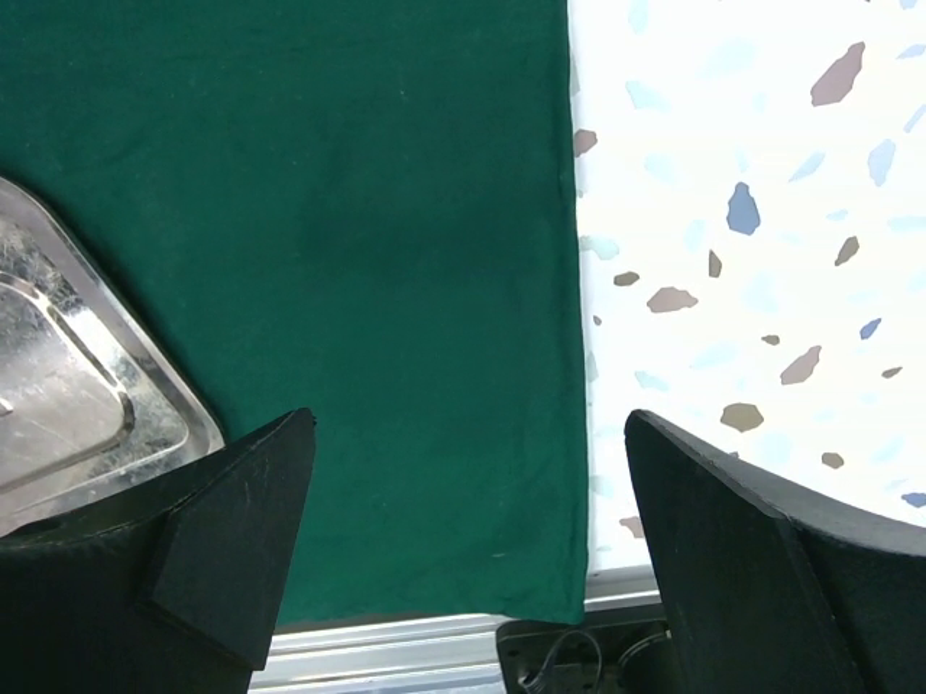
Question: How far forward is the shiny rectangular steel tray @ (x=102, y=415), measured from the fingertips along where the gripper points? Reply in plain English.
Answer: To be level with the shiny rectangular steel tray @ (x=102, y=415), the gripper must still advance 6.2 cm.

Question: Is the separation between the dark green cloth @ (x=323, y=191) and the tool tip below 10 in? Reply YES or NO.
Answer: YES

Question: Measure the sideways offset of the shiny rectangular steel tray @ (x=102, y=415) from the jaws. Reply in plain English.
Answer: The left/right gap between the gripper fingers and the shiny rectangular steel tray @ (x=102, y=415) measures 17.0 cm left.

